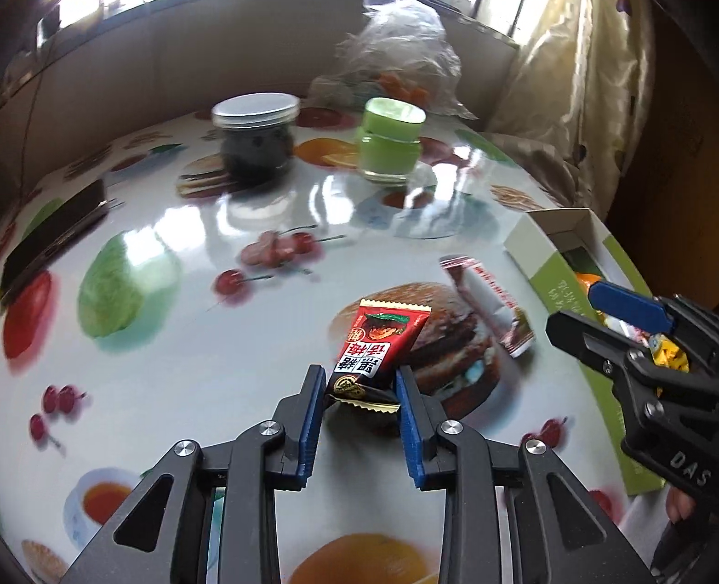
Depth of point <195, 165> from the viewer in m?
0.22 m.

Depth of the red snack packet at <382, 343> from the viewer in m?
0.12 m.

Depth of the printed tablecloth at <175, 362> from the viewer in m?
0.12 m.

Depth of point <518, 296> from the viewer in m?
0.18 m.

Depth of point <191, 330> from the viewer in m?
0.13 m.

